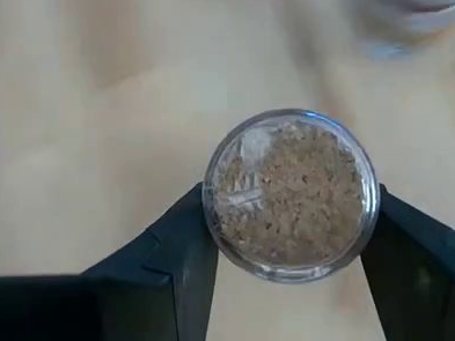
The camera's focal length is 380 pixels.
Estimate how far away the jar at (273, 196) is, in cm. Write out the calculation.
Real size ≈ 3.7 cm
Endpoints: (203, 196), (378, 196)
Size in pixels = 378 - 203 = 175 px
Distance from the camera = focal length · real size / size in pixels = 380 · 3.7 / 175 = 8.0 cm
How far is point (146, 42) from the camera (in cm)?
15.6
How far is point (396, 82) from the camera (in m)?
0.139
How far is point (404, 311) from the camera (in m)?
0.074
